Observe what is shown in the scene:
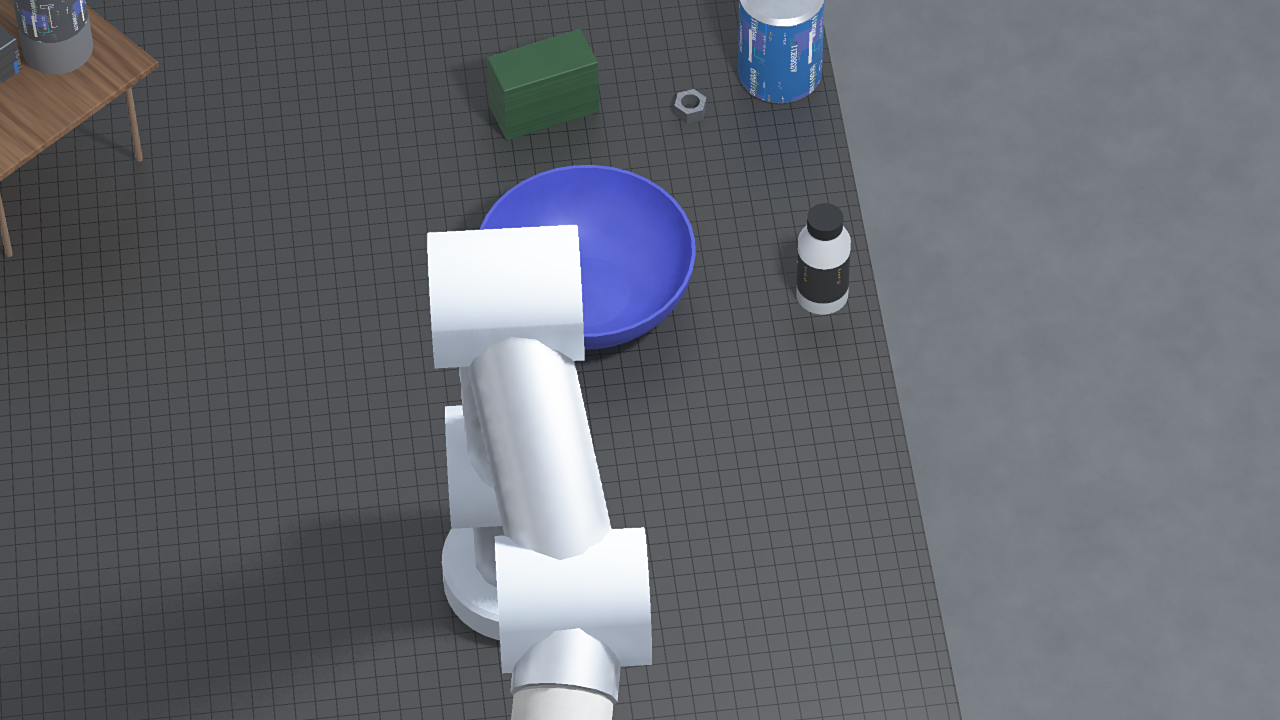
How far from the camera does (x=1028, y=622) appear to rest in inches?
163.16

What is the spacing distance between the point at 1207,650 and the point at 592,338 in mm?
908

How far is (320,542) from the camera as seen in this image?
3452mm

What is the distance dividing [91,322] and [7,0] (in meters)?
0.290

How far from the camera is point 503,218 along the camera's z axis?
360.0 cm

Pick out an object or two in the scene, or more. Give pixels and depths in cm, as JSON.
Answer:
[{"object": "box", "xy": [543, 84], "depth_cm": 366.8}, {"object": "bowl", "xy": [614, 244], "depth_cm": 362.7}]

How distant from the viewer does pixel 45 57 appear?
3566mm

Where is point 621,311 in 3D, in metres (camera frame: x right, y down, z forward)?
(-0.016, -0.041, 3.588)

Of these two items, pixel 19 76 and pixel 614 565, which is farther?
pixel 19 76

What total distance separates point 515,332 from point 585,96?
80.6cm

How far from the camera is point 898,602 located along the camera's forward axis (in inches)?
134.33

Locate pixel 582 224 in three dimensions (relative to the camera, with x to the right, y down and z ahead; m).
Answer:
(-0.049, -0.116, 3.631)

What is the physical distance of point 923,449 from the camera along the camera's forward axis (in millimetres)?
4271

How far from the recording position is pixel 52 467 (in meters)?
3.500

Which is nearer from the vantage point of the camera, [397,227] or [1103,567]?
[397,227]

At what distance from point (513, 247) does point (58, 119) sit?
0.749 m

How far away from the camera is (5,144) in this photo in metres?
3.537

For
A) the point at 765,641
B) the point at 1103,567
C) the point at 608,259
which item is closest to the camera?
the point at 765,641
